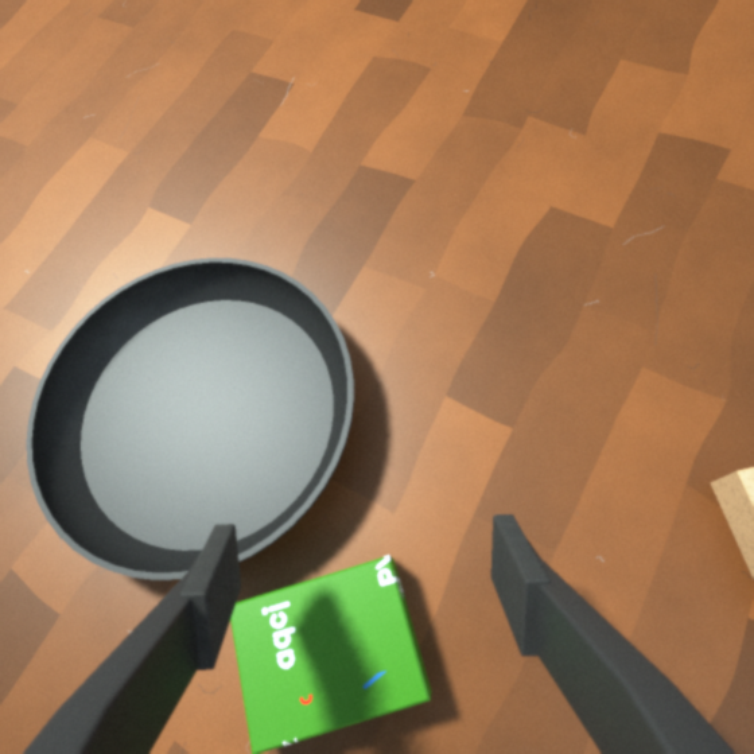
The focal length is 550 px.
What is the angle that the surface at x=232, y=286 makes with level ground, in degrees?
56
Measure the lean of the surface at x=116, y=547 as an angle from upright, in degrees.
32
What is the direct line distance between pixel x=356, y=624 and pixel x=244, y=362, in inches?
4.8
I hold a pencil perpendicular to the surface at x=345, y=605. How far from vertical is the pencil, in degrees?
0
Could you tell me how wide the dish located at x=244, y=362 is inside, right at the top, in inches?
5.3
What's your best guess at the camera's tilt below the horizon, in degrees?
67
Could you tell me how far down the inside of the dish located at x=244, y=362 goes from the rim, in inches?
0.7
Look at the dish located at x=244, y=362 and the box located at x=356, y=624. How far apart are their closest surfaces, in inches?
0.5
